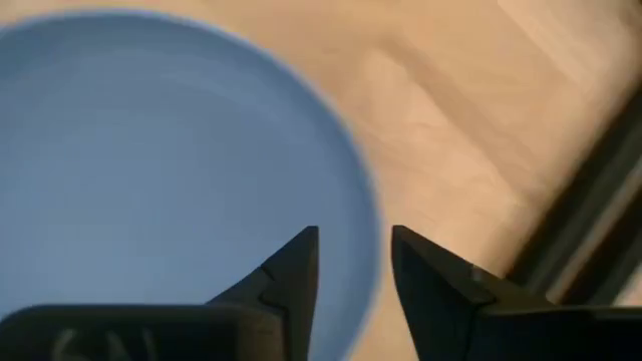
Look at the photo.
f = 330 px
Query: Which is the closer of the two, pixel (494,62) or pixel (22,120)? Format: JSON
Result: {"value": "pixel (22,120)"}
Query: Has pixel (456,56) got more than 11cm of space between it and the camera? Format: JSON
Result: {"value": true}
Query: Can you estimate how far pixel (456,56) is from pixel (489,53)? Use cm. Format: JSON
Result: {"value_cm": 2.1}
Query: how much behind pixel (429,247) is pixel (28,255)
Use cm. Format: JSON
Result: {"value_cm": 6.4}
